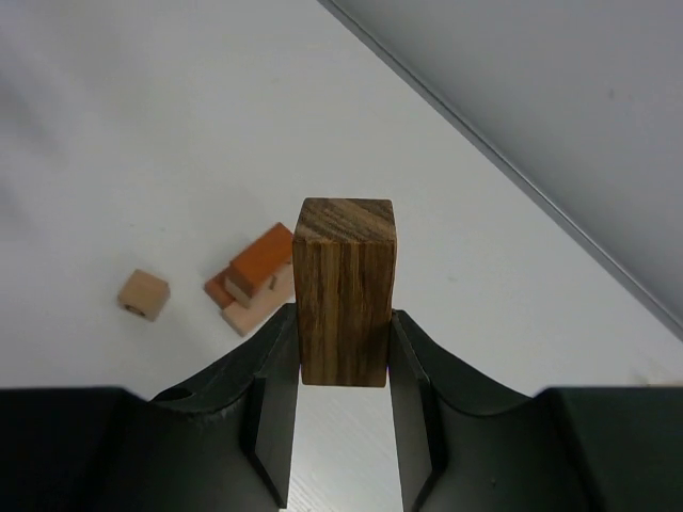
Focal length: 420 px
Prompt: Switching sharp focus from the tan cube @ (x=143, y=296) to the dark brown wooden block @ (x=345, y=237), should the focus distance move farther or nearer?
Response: nearer

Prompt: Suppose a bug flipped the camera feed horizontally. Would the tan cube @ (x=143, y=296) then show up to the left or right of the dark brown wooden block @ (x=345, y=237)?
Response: right

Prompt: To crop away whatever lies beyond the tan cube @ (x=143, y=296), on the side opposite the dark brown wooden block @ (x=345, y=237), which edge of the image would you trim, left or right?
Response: left

